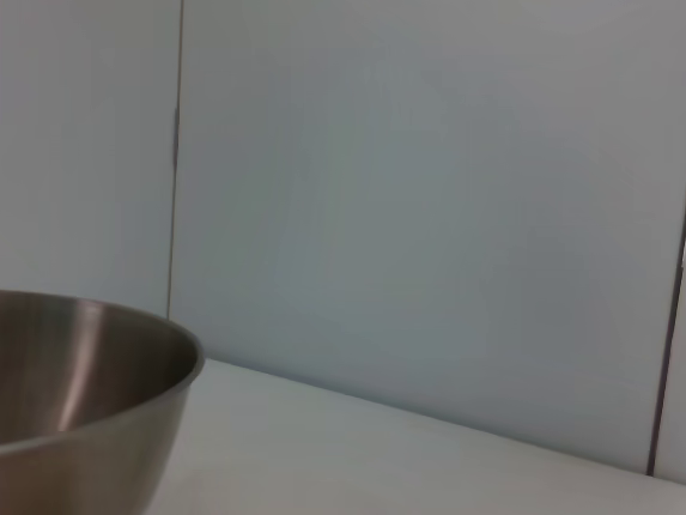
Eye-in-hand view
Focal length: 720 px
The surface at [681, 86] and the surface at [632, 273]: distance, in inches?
4.4 inches.
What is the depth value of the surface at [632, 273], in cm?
44.2 centimetres.
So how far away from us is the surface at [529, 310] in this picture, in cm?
47.6 centimetres.
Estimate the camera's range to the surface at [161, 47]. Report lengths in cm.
60.5 centimetres.
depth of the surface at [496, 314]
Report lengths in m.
0.487 metres.
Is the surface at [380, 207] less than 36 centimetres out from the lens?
Nope.
